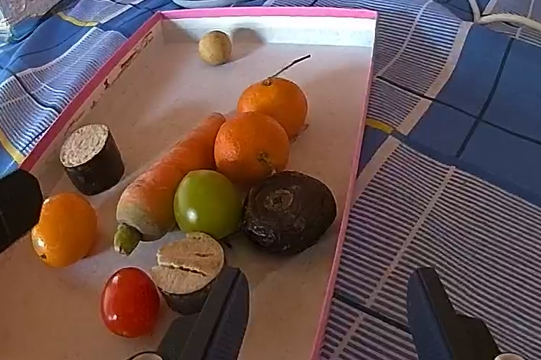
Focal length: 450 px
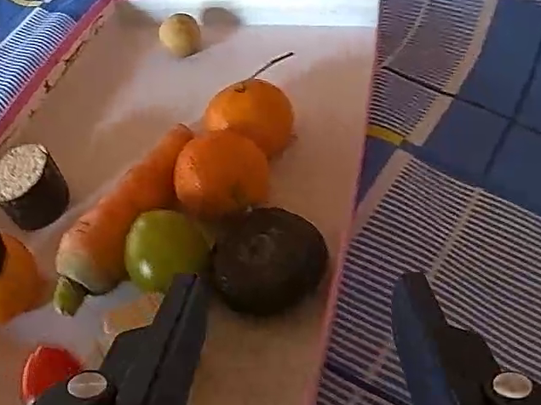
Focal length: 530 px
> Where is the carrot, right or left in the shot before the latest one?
Left
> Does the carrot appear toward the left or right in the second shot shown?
Left
